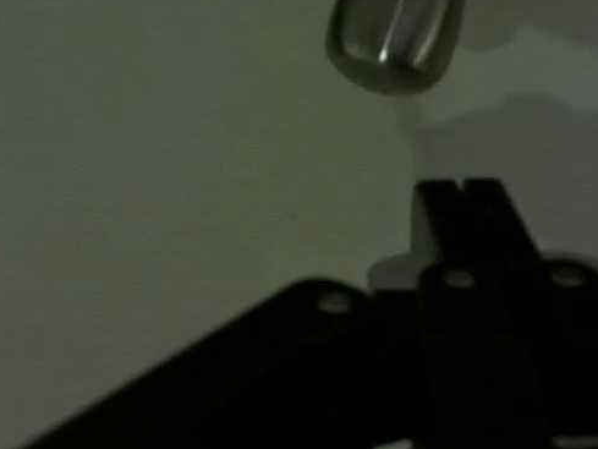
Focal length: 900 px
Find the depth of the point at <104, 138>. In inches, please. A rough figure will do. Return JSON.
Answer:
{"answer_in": 13}
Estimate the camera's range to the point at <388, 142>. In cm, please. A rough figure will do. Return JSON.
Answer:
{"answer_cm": 30}
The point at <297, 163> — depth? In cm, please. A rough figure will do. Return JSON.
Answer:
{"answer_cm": 31}
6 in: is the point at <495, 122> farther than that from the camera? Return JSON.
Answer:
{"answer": true}
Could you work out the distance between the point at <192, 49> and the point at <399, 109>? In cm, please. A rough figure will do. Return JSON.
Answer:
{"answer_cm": 8}
